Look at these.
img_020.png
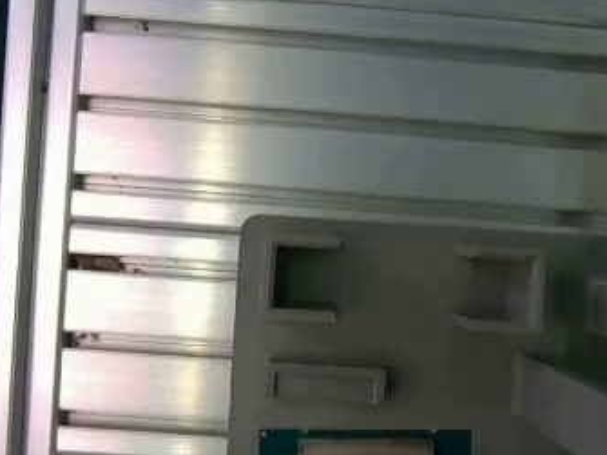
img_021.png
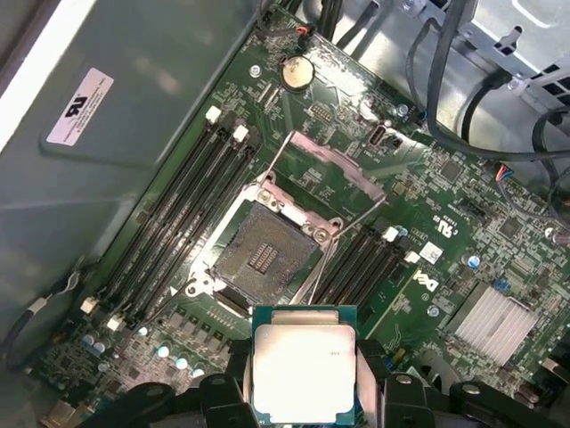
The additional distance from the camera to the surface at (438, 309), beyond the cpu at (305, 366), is 109mm.
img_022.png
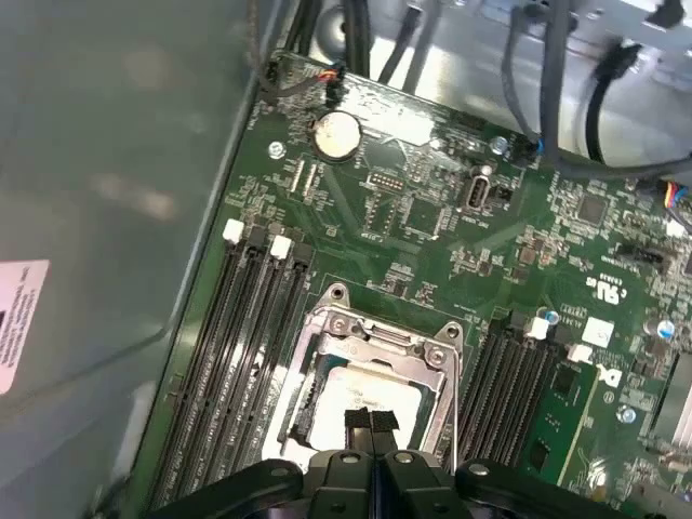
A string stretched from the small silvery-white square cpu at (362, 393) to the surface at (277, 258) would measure 71mm.
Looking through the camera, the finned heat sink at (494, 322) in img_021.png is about 241mm away.
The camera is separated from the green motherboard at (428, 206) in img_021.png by 246mm.
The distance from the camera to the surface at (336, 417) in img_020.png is 346mm.
